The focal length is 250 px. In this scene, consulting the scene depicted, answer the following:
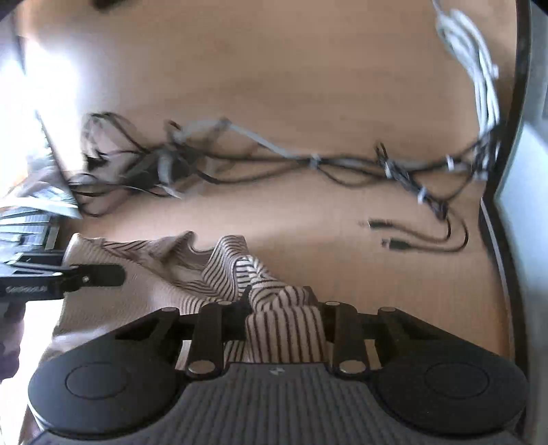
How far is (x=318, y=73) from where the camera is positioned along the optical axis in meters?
0.23

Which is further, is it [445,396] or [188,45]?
[188,45]

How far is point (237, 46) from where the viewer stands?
233mm

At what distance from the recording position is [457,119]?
0.698ft

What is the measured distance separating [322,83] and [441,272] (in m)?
0.22

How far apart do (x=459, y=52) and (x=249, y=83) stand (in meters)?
0.23

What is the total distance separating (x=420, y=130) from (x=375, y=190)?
10.2 cm

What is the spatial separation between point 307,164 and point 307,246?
0.11m

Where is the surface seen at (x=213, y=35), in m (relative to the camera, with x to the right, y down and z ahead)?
(-0.076, -0.223, 0.225)

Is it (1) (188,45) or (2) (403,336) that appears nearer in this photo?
(2) (403,336)

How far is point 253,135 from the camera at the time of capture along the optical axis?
290 millimetres

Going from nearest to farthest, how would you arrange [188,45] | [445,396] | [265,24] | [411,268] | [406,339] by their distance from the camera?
[445,396] → [406,339] → [411,268] → [265,24] → [188,45]

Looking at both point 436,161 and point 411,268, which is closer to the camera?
point 411,268

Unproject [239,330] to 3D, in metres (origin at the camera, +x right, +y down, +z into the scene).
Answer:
(-0.015, 0.036, 0.088)

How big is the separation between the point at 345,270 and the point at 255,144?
0.663ft

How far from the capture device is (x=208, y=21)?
0.21 metres

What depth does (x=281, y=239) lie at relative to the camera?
0.673 feet

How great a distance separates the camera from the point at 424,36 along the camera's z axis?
16.7cm

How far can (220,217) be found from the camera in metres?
0.23

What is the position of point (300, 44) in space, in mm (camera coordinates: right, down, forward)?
(21, -192, 216)

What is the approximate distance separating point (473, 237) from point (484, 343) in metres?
0.09

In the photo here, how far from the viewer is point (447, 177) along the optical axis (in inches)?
8.40

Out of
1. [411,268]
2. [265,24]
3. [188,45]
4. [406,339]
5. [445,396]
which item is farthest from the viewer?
[188,45]
